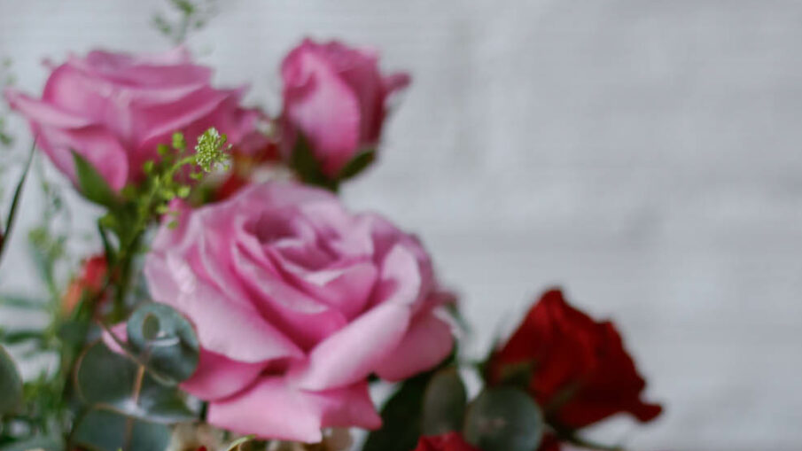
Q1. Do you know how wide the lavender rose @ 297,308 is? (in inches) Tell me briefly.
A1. My estimate is 3.5 inches.

